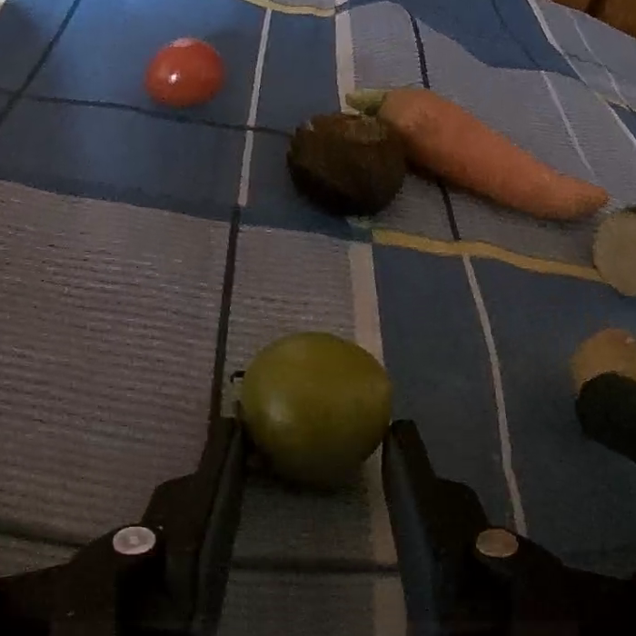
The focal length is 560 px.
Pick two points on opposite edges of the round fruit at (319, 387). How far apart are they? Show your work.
Real span ≈ 3.4 cm
Edge pixels: (285, 481), (339, 336)
Span in pixels = sqrt((339 - 285)^2 + (481 - 336)^2) = 155 px
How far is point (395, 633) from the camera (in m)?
0.106
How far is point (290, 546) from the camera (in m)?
0.114
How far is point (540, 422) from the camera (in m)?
0.151
